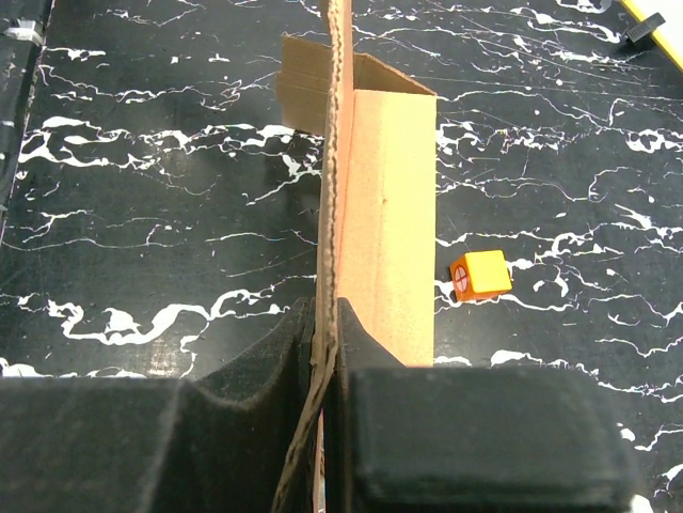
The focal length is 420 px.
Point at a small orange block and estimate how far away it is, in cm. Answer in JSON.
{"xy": [480, 273], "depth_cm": 28.4}
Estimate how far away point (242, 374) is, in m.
0.081
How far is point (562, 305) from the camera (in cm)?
31.9
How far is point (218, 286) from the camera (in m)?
0.282
